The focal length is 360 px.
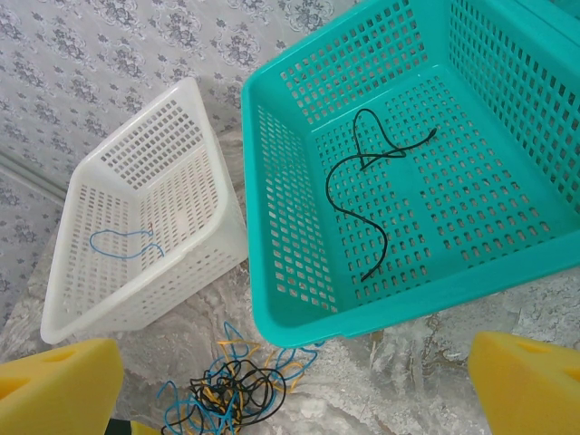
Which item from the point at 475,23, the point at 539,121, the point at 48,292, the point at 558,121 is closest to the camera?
the point at 558,121

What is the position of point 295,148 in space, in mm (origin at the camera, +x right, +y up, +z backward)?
(6, 87, -443)

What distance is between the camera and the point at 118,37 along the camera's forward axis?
0.515 m

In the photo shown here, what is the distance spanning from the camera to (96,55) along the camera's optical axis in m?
0.543

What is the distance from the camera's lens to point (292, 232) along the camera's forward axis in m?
0.328

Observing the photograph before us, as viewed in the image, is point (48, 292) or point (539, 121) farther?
point (48, 292)

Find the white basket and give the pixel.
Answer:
(136, 299)

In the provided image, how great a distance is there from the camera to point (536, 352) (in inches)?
3.03

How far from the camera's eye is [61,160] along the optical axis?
2.522 feet

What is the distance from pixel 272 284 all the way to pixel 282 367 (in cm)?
11.5

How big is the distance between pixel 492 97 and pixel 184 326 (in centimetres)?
41.4

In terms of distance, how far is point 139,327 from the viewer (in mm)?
442

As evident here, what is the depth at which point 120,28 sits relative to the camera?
0.503m

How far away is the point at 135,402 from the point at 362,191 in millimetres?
353

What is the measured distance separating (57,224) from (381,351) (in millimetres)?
767

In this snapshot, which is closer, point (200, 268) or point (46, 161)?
point (200, 268)

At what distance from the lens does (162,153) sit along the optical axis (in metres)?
0.607

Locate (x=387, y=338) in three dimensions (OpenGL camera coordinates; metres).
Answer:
(0.082, -0.102, -0.299)
